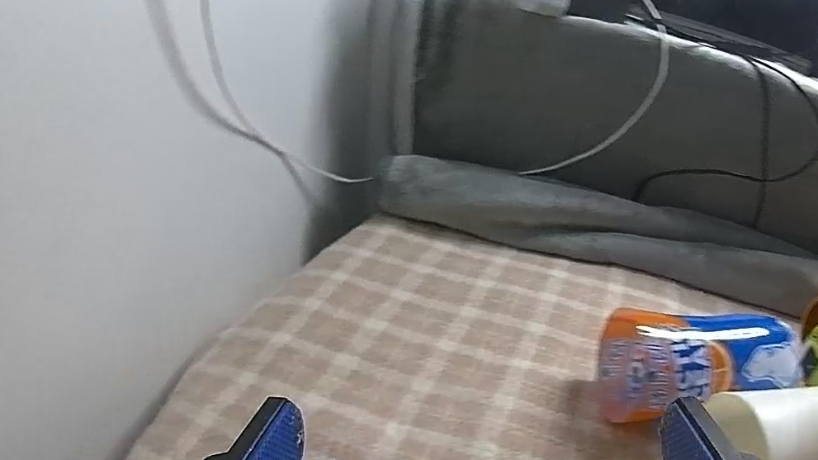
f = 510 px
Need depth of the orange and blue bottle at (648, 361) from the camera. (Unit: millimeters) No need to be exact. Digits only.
246
